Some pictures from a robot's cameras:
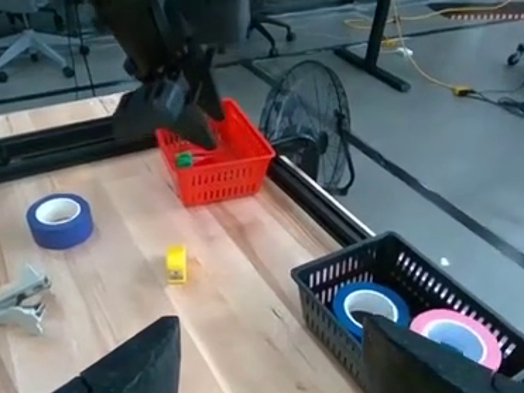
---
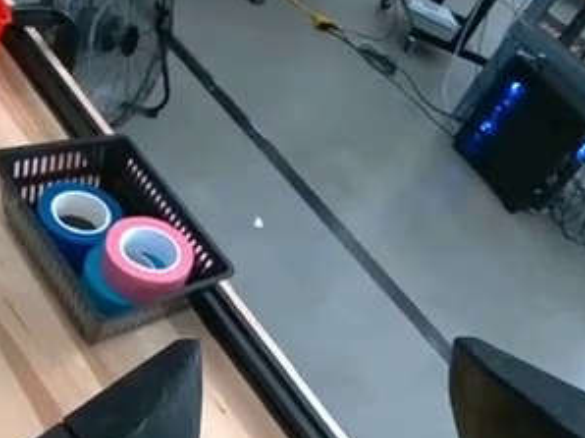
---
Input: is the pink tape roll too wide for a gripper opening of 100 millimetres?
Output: Nope.
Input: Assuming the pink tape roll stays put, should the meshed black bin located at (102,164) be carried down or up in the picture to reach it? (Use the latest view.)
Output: down
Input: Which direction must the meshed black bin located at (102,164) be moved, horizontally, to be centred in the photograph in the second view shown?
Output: right
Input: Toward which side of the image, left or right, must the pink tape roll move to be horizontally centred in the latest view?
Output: right
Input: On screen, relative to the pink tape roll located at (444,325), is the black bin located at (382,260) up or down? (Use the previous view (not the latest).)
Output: up
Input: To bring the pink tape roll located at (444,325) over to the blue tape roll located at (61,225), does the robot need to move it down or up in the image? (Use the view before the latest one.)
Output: up
